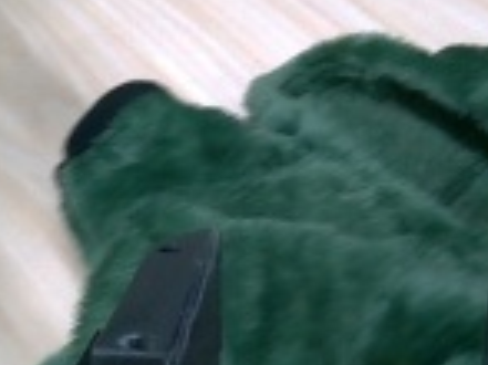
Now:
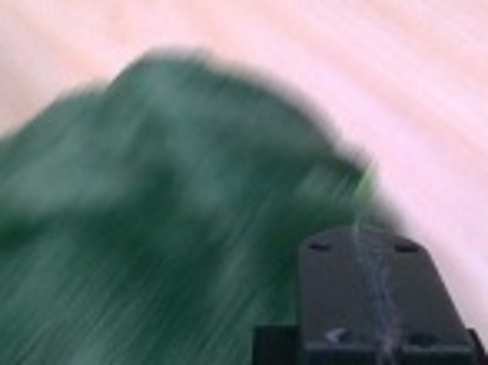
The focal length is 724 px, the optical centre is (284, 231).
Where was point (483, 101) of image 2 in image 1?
hidden
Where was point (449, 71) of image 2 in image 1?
hidden
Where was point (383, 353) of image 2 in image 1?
on the gripper
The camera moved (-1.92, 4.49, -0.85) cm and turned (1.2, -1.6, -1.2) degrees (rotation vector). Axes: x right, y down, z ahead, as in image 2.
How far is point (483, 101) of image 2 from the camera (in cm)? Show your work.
Same point in image 1: hidden, so can't triangulate
Estimated depth: about 23.3 cm
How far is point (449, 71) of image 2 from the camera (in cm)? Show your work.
Same point in image 1: hidden, so can't triangulate
Estimated depth: about 24.2 cm
